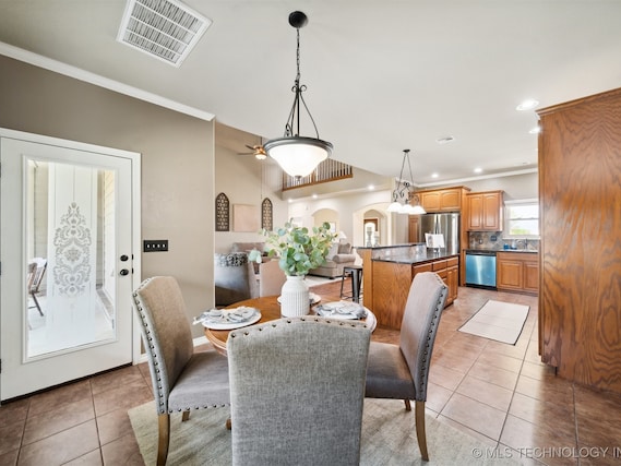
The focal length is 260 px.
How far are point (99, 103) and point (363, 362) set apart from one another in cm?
301

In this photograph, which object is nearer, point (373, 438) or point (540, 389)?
point (373, 438)

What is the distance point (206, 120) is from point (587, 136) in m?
3.63

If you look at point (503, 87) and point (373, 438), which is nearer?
point (373, 438)

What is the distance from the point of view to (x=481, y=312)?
392 centimetres

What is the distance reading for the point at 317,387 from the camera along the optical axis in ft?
2.74

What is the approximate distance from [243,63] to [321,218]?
1074cm

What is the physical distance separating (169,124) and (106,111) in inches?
19.9

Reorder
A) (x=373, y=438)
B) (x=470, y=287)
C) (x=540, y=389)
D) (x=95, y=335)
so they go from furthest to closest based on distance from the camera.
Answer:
(x=470, y=287) > (x=95, y=335) > (x=540, y=389) > (x=373, y=438)

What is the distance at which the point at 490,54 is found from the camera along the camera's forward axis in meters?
1.92

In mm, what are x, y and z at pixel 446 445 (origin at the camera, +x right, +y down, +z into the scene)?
(822, 1277, 1512)

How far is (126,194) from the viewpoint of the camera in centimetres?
249

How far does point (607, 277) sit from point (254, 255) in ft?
8.95

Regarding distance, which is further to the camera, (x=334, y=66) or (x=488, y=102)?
(x=488, y=102)

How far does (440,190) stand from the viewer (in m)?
6.15

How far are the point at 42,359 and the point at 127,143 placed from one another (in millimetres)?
1920

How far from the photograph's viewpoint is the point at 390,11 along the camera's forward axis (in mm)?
1576

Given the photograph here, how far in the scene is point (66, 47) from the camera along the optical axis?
78.2 inches

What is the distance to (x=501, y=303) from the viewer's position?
435 centimetres

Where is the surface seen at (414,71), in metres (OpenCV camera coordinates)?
(0.89, -1.38, 2.16)

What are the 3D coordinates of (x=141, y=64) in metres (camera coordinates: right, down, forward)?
(-1.35, -1.35, 2.14)

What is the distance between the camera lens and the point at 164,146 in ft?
8.92

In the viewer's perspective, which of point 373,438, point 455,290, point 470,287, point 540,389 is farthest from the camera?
point 470,287
